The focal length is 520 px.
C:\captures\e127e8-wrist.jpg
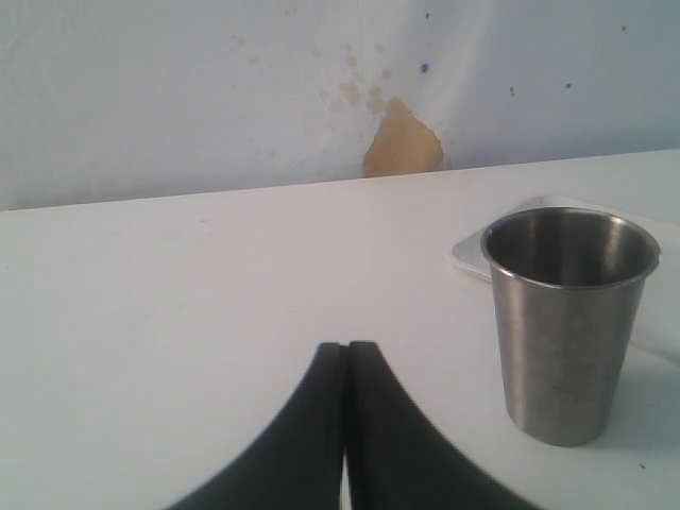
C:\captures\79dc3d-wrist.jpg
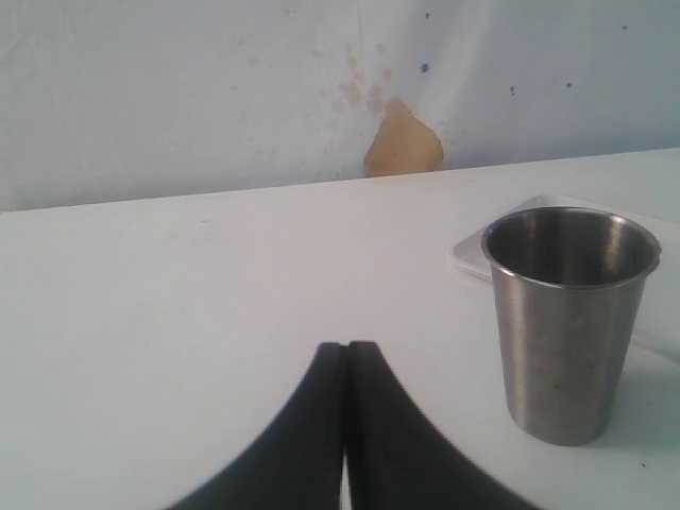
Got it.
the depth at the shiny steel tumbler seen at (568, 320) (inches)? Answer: 10.5 inches
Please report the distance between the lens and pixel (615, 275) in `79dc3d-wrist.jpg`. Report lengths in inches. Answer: 11.9 inches
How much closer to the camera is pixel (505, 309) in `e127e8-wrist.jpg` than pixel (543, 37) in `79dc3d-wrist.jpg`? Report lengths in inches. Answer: 15.3 inches
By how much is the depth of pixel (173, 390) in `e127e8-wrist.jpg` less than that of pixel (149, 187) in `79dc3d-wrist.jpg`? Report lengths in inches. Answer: 16.4 inches
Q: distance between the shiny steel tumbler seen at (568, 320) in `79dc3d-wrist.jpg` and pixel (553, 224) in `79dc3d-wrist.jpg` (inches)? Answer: 2.9 inches
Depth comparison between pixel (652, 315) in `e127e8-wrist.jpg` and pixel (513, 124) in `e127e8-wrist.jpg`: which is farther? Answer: pixel (513, 124) in `e127e8-wrist.jpg`
